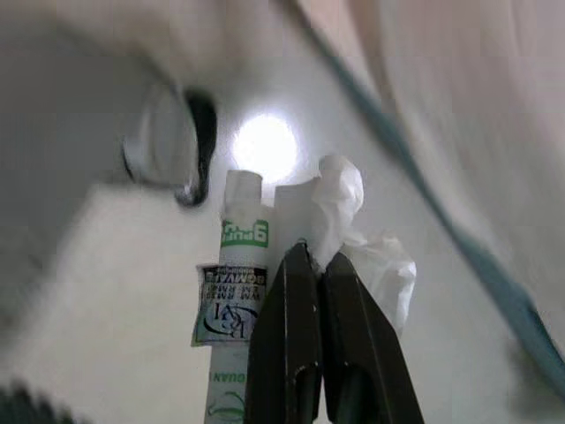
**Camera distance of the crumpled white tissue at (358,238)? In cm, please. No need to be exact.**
11 cm, roughly.

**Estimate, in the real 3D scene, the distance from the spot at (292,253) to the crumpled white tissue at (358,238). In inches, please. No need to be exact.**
Looks like 1 in.

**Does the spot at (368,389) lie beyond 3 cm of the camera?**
Yep.

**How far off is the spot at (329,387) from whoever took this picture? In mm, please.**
73 mm, roughly.

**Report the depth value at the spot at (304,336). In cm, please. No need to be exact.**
The depth is 7 cm.

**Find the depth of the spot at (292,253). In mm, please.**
I'd say 98 mm.

